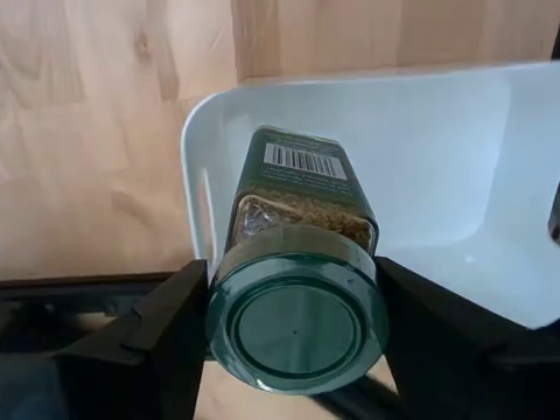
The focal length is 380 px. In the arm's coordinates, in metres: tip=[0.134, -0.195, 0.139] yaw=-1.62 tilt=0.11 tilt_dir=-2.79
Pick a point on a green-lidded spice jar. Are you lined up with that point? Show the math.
Green-lidded spice jar: pixel (295, 308)
Spot straight below the gripper: (284, 279)
Gap right in the picture ≈ 0.000 m
Gap up in the picture ≈ 0.009 m, ignoring height (the point only appears below the landing spot because of the viewpoint)
Picture right, in the arm's axes = (cos(yaw), sin(yaw)) = (cos(-1.62), sin(-1.62)) = (-0.049, -0.999)
Picture up, in the arm's axes = (-sin(yaw), cos(yaw)) = (0.999, -0.049)
Move = gap right * picture right + gap up * picture up = 0.000 * (-0.049, -0.999) + 0.009 * (0.999, -0.049) = (0.009, 0.000) m
New position = tip + move = (0.134, -0.195) + (0.009, 0.000) = (0.143, -0.195) m
Distance to move = sqrt(0.009^2 + 0.000^2) = 0.009 m
Lined up (within 0.02 m)? 0.009 < 0.02, so yes
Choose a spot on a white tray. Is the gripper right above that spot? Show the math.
White tray: pixel (456, 130)
Spot straight below the gripper: (284, 279)
Gap right in the picture ≈ 0.126 m
Gap up in the picture ≈ 0.010 m
Picture right, in the arm's axes = (cos(yaw), sin(yaw)) = (cos(-1.62), sin(-1.62)) = (-0.049, -0.999)
Picture up, in the arm's axes = (-sin(yaw), cos(yaw)) = (0.999, -0.049)
Move = gap right * picture right + gap up * picture up = 0.126 * (-0.049, -0.999) + 0.010 * (0.999, -0.049) = (0.004, -0.126) m
New position = tip + move = (0.134, -0.195) + (0.004, -0.126) = (0.138, -0.321) m
Distance to move = sqrt(0.004^2 + (-0.126)^2) = 0.126 m
Lined up (within 0.02 m)? 0.126 >= 0.02, so no
